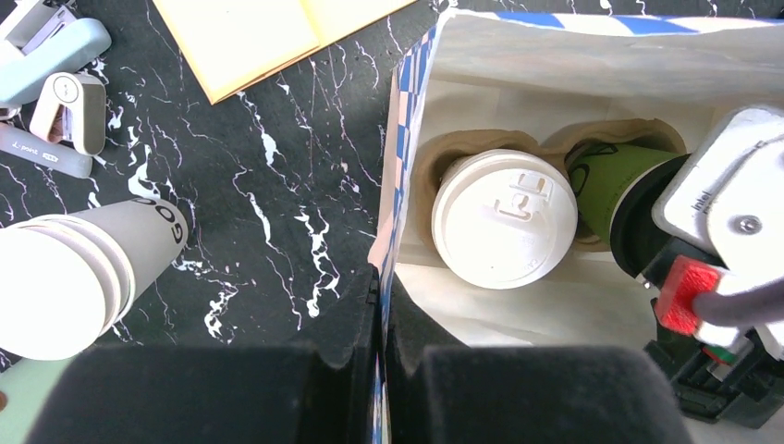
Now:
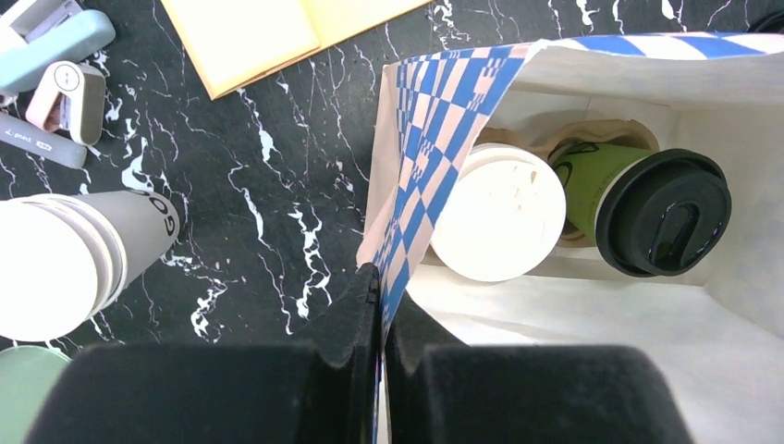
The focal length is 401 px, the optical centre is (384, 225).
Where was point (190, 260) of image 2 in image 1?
[201, 264]
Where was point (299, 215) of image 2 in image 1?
[305, 217]
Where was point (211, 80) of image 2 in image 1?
[209, 84]
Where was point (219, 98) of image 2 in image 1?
[219, 102]
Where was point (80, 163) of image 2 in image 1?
[87, 172]
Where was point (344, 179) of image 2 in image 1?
[350, 181]
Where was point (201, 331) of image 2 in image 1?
[215, 332]
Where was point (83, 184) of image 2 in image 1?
[92, 193]
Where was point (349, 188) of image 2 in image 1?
[356, 189]
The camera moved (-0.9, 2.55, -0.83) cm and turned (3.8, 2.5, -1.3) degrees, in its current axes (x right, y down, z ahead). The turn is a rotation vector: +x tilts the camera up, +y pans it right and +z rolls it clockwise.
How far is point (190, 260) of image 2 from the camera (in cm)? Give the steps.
Same point in image 1: (201, 264)
Lens distortion: small
Corrected for the turn = (201, 264) rotated by (-3.8, -2.5, 1.3) degrees = (177, 288)
Disparity in y = 288 − 260 = 28 px
Pixels from centre = 288 − 225 = 63 px
Depth = (focal length × move down − pixels from centre × move ahead) ÷ disparity = (401 × 2.55 − 63 × (-0.83)) ÷ 28 = (1022.55 − (-52.29)) ÷ 28 = 1074.84 ÷ 28 = 38.4 cm
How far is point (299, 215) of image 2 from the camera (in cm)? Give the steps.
Same point in image 1: (305, 217)
Lens distortion: small
Corrected for the turn = (305, 217) rotated by (-3.8, -2.5, 1.3) degrees = (286, 242)
Disparity in y = 242 − 215 = 27 px
Pixels from centre = 242 − 225 = 17 px
Depth = (focal length × move down − pixels from centre × move ahead) ÷ disparity = (401 × 2.55 − 17 × (-0.83)) ÷ 27 = (1022.55 − (-14.11)) ÷ 27 = 1036.66 ÷ 27 = 38.4 cm
